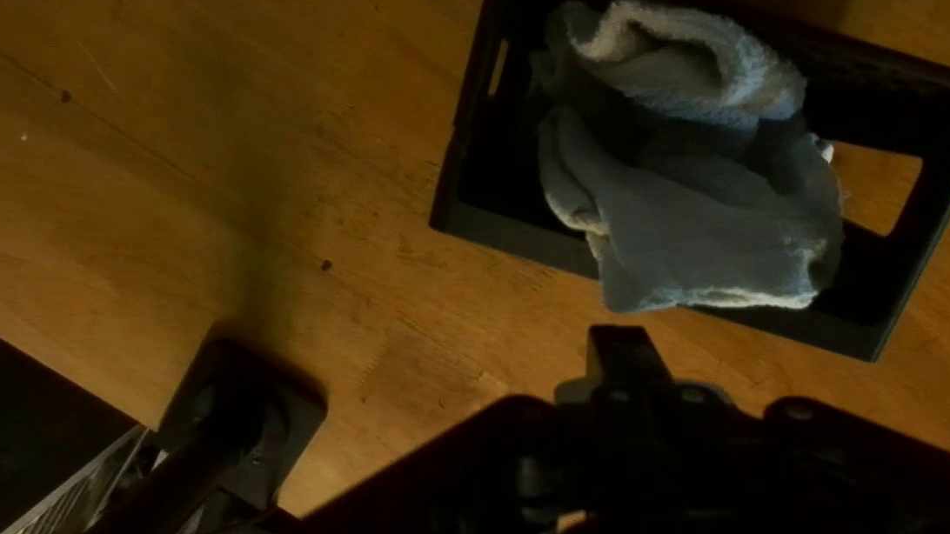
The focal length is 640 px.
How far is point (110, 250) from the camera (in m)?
0.345
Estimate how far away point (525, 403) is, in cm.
12.1
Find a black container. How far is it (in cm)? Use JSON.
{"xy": [893, 102], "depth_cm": 19.5}
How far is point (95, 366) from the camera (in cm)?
36.7
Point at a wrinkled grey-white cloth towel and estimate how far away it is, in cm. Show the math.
Location: (672, 84)
Edges: (677, 8), (698, 304)
Apparent span = sqrt((698 - 677)**2 + (304 - 8)**2) = 297 px
Physical span ~ 7.5 cm
Depth = focal length * physical span / apparent span = 640 * 7.5 / 297 = 16.2 cm
